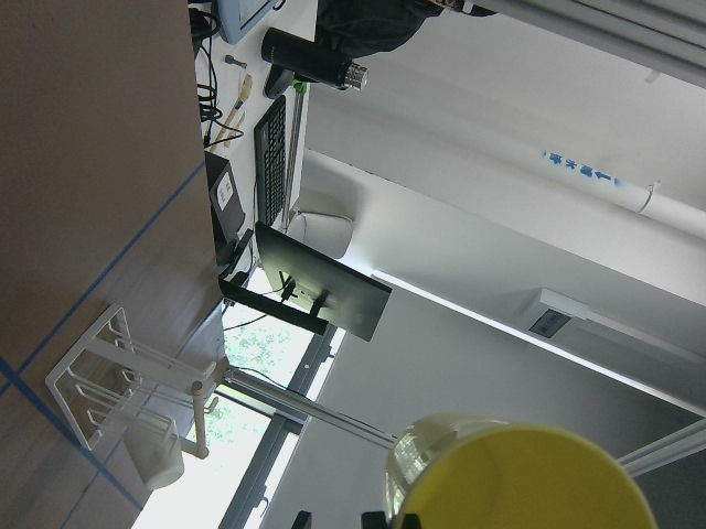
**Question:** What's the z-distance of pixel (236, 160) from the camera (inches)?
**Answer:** 46.9

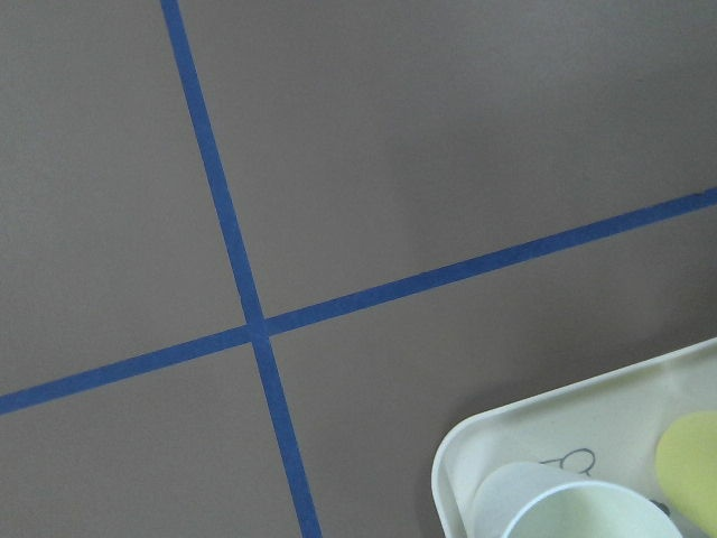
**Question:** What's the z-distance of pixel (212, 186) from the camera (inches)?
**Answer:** 11.7

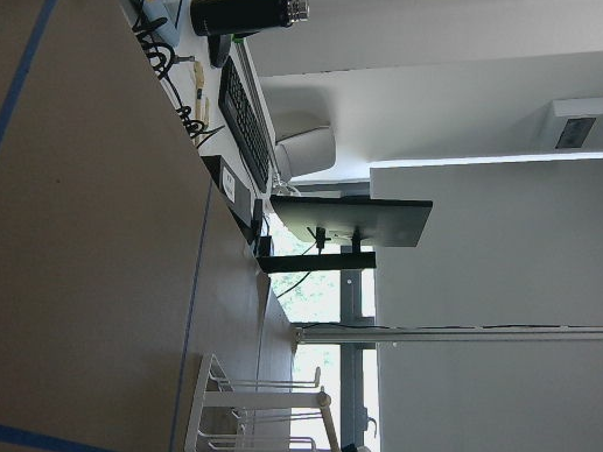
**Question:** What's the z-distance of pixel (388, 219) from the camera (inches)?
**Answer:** 44.9

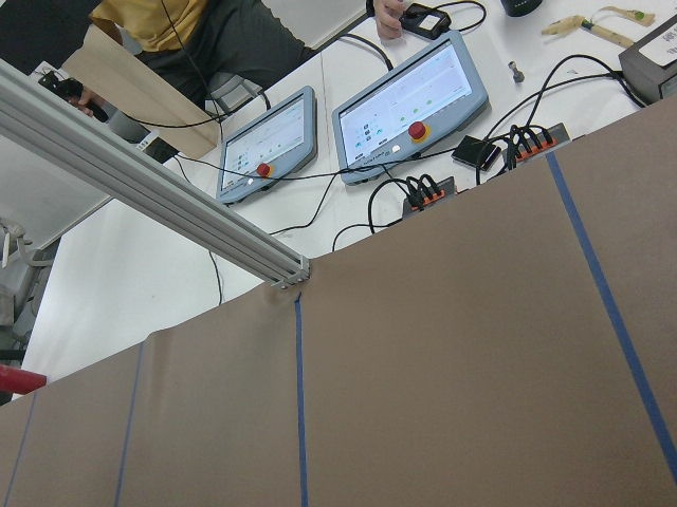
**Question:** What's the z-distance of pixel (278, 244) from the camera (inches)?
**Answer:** 27.7

